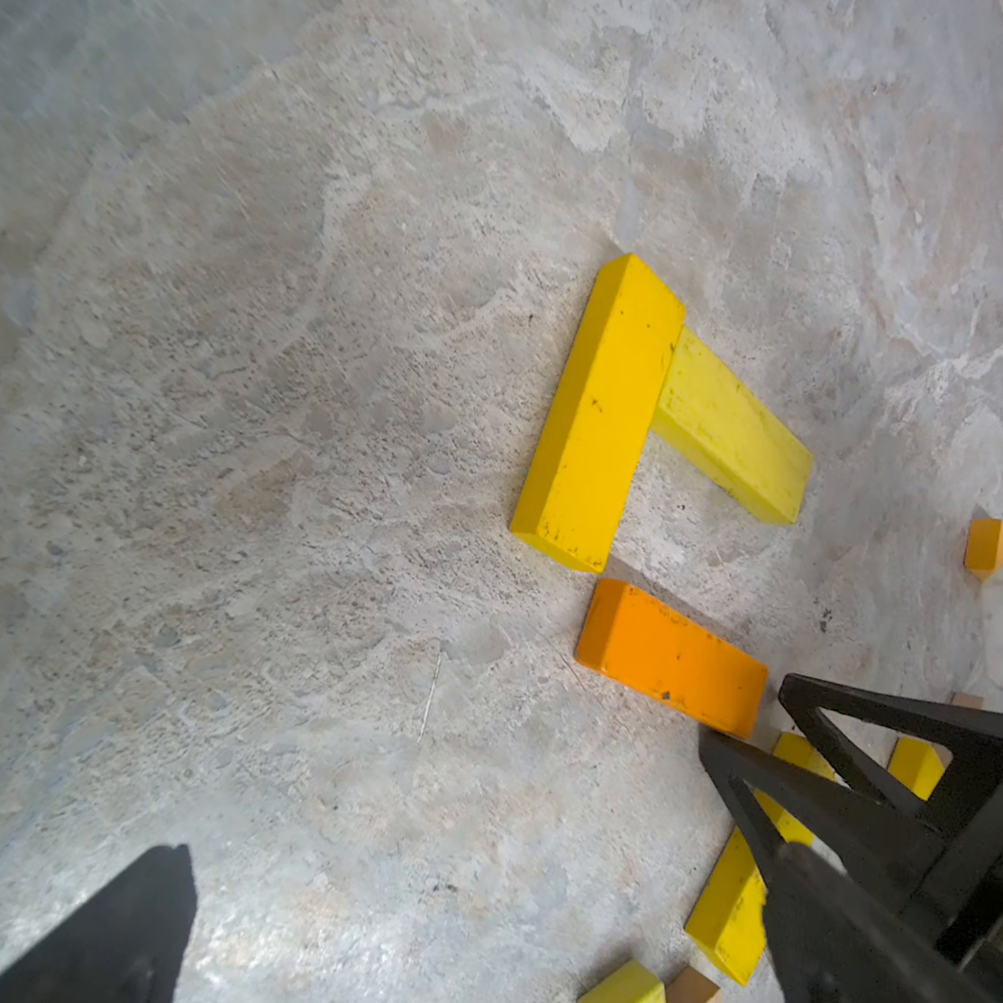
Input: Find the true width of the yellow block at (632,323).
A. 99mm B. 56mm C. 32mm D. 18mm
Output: C
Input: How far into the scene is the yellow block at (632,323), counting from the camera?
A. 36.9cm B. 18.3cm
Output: B
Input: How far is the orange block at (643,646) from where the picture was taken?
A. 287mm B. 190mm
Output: B
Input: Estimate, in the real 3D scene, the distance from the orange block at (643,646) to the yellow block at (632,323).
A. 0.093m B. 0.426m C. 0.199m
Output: A
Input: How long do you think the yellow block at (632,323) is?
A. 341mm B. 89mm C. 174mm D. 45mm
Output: B
